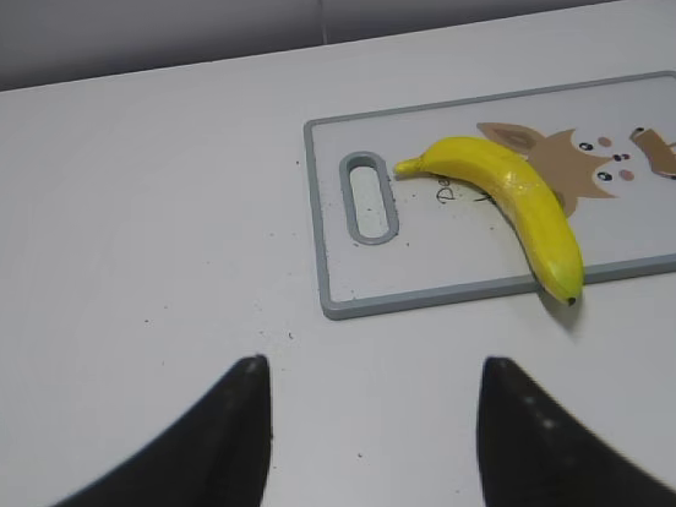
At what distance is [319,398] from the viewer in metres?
0.392

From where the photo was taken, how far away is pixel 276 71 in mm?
652

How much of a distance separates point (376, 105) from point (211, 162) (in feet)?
0.560

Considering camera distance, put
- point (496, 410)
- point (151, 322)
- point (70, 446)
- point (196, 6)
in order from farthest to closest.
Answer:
point (196, 6) → point (151, 322) → point (70, 446) → point (496, 410)

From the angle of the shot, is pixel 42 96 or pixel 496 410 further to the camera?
pixel 42 96

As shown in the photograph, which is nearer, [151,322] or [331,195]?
[151,322]

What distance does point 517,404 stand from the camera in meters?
0.096

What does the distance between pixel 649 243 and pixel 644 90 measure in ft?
0.663

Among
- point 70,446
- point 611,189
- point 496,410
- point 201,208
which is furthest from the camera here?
point 201,208

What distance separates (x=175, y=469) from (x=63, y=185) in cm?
53.4

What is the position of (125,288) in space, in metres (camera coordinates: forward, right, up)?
(0.470, -0.162, -0.026)

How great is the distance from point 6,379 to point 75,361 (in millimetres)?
46

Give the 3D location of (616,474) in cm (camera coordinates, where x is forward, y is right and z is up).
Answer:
(7.7, 3.6, -2.8)

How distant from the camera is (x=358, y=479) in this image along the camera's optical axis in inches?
14.01

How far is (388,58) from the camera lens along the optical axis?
0.649 m

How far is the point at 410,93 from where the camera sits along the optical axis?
603mm

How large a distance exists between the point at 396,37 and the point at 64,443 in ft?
1.706

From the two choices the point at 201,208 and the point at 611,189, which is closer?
the point at 611,189

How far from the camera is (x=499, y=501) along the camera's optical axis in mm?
105

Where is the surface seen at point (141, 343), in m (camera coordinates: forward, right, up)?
(0.435, -0.138, -0.063)

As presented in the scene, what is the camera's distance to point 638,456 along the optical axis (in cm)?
34.8

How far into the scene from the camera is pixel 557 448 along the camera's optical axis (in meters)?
0.084

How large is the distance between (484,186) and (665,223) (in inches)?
5.43
